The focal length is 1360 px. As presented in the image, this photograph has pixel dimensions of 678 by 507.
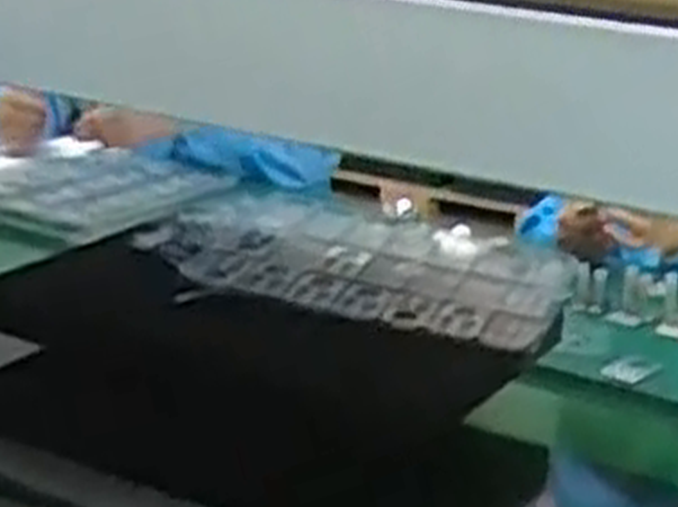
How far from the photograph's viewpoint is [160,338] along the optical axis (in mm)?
1280

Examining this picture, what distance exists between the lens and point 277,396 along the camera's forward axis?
4.346 ft

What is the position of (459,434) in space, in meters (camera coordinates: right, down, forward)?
(0.122, 0.182, 1.388)

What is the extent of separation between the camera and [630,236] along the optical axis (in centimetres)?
165.3

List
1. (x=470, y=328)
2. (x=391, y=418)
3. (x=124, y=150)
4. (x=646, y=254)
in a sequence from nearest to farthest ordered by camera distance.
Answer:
(x=470, y=328) → (x=391, y=418) → (x=646, y=254) → (x=124, y=150)

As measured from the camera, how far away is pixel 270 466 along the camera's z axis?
55.41 inches

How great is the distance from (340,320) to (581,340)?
1.185 feet

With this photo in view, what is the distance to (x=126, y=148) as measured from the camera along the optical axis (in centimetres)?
191.4

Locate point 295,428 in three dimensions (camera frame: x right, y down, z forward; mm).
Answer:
(-41, 171, 1359)

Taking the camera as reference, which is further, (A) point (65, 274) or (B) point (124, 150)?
(B) point (124, 150)

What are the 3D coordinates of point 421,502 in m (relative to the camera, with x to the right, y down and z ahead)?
(0.087, 0.259, 1.440)

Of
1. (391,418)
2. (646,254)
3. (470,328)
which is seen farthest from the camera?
(646,254)

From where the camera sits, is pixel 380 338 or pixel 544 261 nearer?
pixel 380 338

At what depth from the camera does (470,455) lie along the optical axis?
1404 millimetres

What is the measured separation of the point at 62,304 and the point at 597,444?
0.55 m

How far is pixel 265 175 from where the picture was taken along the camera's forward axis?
1.88 metres

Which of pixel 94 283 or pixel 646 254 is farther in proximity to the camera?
pixel 646 254

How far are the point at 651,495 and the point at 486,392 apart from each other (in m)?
0.57

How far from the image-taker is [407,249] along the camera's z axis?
1.39m

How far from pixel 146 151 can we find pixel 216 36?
4.905ft

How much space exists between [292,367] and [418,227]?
28.9 centimetres

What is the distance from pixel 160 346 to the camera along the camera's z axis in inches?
50.71

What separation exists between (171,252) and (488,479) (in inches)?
15.89
